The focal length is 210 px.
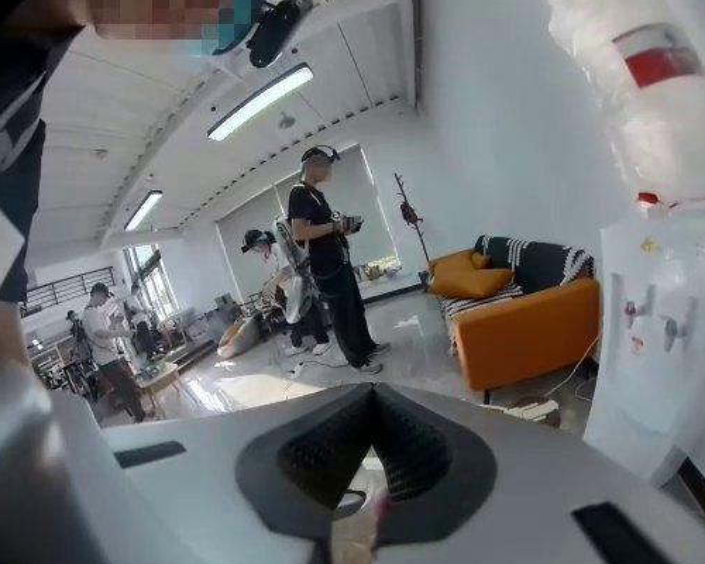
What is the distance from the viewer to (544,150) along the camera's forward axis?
2.160 ft

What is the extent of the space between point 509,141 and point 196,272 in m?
5.71

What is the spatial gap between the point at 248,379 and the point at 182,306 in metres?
4.13

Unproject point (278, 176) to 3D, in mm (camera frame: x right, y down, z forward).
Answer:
(-1290, -1776, 3378)

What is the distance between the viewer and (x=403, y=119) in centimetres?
263.2

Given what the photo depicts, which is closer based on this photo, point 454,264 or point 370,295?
point 454,264

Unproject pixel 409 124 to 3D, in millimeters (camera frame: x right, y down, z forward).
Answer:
(783, -2327, 2635)

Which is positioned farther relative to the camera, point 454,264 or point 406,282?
point 406,282

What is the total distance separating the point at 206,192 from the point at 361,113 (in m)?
3.02

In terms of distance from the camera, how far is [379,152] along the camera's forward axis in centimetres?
287.1

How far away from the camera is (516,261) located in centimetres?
119.8

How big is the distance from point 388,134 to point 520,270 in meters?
2.74

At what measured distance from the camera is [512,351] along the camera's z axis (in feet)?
2.41

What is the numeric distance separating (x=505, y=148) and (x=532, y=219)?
0.49 m

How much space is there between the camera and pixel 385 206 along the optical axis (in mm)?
3043

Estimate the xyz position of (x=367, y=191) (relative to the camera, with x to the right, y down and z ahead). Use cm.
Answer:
(21.0, -141.8, 315.8)

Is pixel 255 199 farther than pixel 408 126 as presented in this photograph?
Yes

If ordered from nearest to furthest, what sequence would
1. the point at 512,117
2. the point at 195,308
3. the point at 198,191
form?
the point at 512,117 < the point at 198,191 < the point at 195,308

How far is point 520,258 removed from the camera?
1146mm

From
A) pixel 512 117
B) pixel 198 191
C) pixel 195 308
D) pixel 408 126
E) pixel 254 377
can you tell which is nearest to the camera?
pixel 512 117

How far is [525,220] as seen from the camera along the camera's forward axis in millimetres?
1078

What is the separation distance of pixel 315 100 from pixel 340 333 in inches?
108.24

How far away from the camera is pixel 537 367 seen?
0.71 meters
